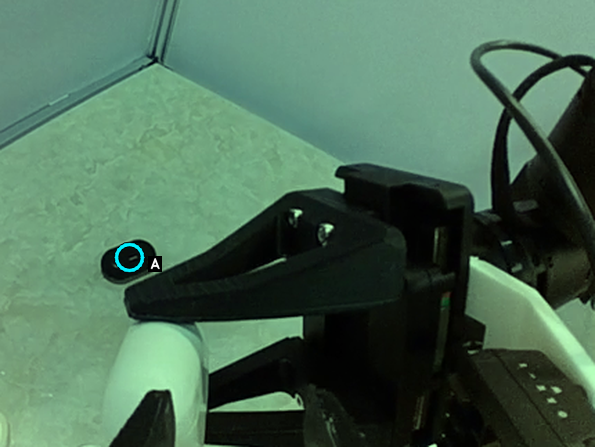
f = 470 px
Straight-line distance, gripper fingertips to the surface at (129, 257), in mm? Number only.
435

